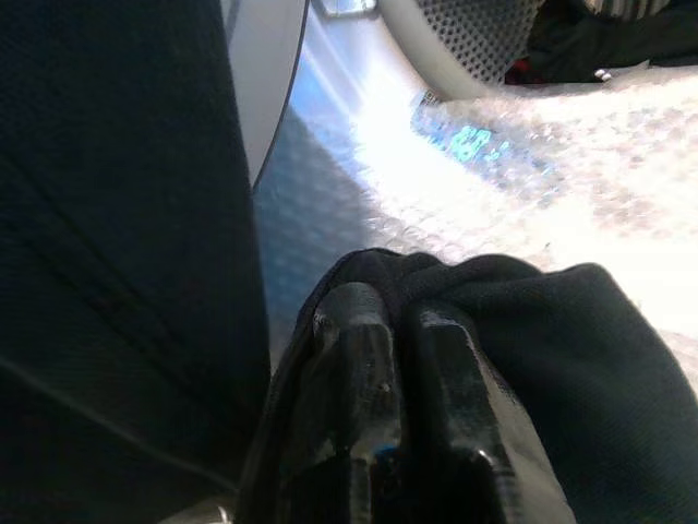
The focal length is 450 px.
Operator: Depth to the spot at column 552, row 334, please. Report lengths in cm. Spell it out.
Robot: nine centimetres
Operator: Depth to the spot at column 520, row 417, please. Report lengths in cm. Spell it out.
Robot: six centimetres
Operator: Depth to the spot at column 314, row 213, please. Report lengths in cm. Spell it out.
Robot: twenty-one centimetres
